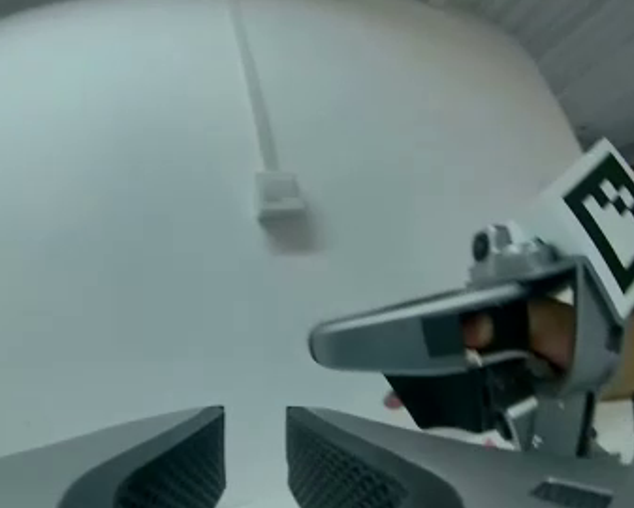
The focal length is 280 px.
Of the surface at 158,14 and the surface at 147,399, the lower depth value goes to the surface at 147,399.
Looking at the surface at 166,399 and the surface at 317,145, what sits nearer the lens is the surface at 166,399.
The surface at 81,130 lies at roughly 44.7 cm from the camera.
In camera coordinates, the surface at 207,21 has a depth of 64.3 cm.
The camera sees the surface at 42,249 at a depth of 36.9 cm.
